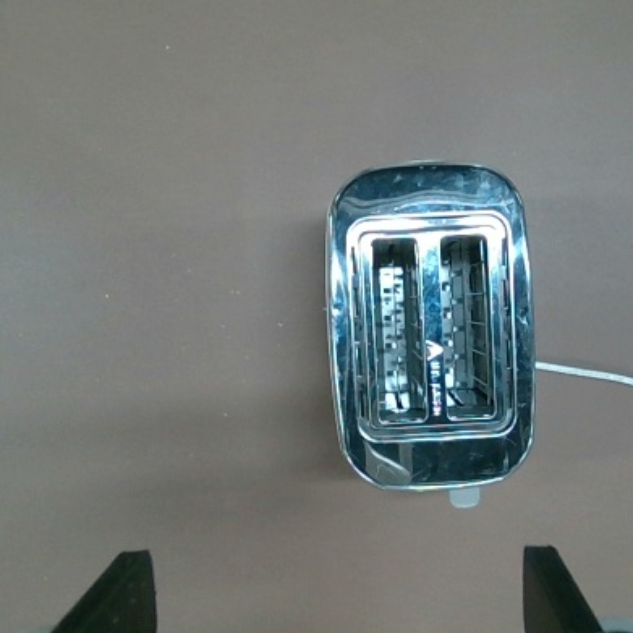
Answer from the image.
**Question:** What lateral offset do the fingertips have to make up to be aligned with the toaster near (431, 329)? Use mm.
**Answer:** Approximately 51 mm to the right.

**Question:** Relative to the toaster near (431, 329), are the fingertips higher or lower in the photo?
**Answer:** In the photo, the fingertips appear lower than the toaster near (431, 329).

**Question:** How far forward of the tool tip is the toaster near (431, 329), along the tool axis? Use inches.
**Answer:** That'd be 12.3 in.

